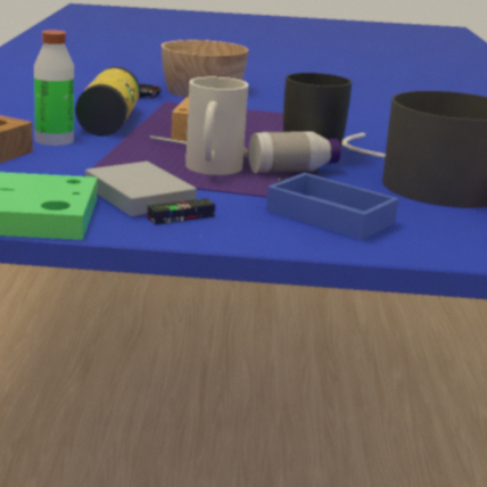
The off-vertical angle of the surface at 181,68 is 8°.
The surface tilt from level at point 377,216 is 89°.
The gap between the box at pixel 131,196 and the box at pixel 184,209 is 0.8 centimeters.
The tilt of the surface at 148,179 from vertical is 90°.
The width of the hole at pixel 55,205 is 2.9 centimeters.
